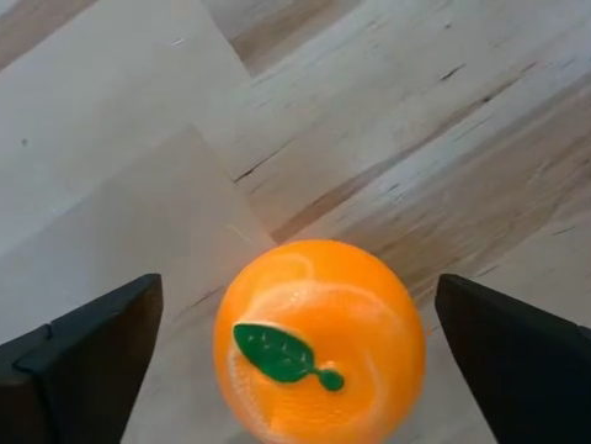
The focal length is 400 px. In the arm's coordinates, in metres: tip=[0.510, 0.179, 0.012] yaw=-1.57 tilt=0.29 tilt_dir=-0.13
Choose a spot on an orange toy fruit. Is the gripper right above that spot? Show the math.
Orange toy fruit: at (319, 339)
Going straight down, the gripper lands at: (309, 296)
Error right in the picture: about -0.001 m
Error up in the picture: about -0.002 m
Picture right, in the arm's axes = (cos(yaw), sin(yaw)) = (cos(-1.57), sin(-1.57)) = (0.001, -1.000)
Picture up, in the arm's axes = (-sin(yaw), cos(yaw)) = (1.000, 0.001)
Move = error right * picture right + error up * picture up = -0.001 * (0.001, -1.000) + (-0.002) * (1.000, 0.001) = (-0.002, 0.001) m
Target = tip + move = (0.510, 0.179) + (-0.002, 0.001) = (0.508, 0.180) m
Distance to move = sqrt((-0.002)^2 + 0.001^2) = 0.002 m
Lined up (within 0.02 m)? 0.002 < 0.02, so yes
